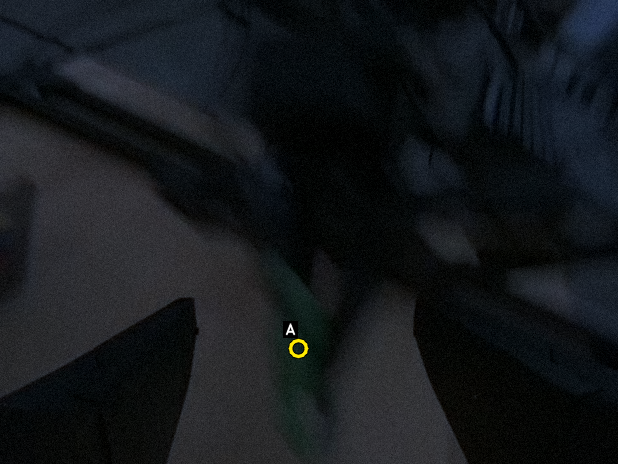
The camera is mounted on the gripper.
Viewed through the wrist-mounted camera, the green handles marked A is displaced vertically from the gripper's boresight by 1.6 in down.
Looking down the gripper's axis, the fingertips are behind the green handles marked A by 1.5 in.
